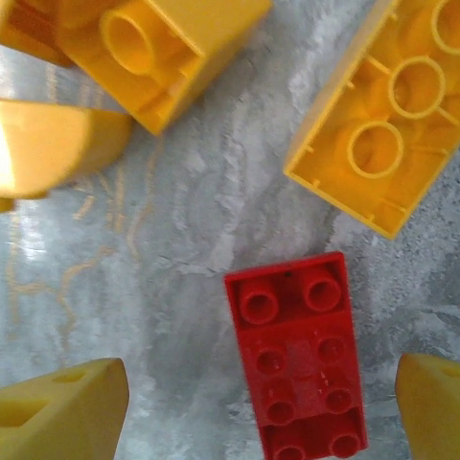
To be horizontally centred in the wrist-camera photo, does the long yellow brick at <419, 106> need to move right or left? Left.
If the red brick at <299, 356> had to go to where the square yellow brick at <171, 49> is, what would the move be in the camera's left/right, up/down and forward/back directions? 30 millimetres left, 73 millimetres up, 22 millimetres back.
Would the gripper's fingertips pass the long yellow brick at <419, 106> on a forward move of 39 millimetres? Yep.
